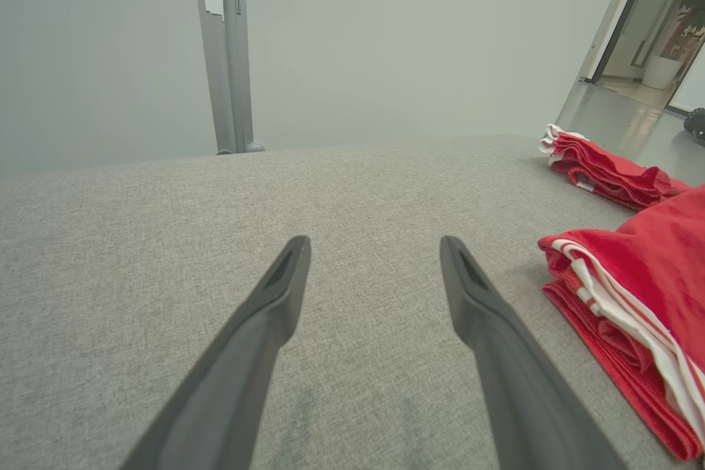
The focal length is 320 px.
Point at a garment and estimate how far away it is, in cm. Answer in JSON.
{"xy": [632, 185], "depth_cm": 34.2}
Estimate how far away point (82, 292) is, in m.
0.17
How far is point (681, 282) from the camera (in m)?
0.20
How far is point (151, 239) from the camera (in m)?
0.21
